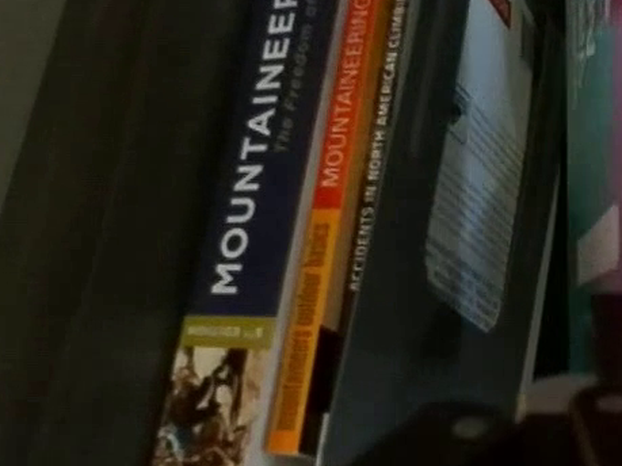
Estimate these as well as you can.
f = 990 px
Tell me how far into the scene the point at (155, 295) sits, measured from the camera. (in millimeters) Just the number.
325
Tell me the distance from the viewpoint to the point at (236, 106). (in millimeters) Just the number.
350
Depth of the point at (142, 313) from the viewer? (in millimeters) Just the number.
321
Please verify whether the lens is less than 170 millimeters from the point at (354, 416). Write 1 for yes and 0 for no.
0
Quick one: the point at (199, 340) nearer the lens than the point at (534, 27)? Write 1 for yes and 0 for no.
1
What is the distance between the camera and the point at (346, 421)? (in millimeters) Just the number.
293
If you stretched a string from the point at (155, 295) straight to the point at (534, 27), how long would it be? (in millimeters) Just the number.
212
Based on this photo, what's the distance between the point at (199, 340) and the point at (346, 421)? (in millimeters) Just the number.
56
